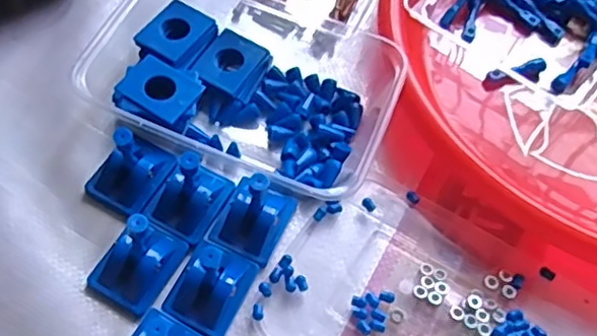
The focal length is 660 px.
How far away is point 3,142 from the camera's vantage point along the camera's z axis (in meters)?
0.36

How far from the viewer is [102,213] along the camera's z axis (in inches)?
13.70

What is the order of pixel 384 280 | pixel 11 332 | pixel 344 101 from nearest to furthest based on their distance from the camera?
pixel 11 332 < pixel 384 280 < pixel 344 101

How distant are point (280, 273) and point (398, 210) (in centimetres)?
7.8

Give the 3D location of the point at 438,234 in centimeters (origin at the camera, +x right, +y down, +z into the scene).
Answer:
(7.5, 3.6, 36.4)

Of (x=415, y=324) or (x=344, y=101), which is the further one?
(x=344, y=101)

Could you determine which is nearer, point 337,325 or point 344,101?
point 337,325

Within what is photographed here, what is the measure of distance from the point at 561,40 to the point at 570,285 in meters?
0.18

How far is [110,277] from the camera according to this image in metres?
0.32

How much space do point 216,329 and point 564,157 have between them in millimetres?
242

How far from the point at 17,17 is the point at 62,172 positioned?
0.386 ft

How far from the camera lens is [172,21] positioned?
0.39 metres

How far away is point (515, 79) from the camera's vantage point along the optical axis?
0.42 m

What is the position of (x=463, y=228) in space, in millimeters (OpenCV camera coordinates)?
(89, 33, 368)

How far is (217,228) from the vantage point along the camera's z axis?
346 millimetres

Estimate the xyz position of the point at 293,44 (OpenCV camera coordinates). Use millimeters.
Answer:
(-3, -80, 429)

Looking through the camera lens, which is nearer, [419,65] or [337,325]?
[337,325]

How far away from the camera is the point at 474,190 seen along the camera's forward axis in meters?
0.38

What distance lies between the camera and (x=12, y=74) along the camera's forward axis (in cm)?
38.6

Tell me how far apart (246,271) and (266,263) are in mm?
13

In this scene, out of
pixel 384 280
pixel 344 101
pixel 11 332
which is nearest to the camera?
pixel 11 332

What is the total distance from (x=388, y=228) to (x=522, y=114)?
122 millimetres

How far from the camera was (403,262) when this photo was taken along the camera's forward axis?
0.35 metres
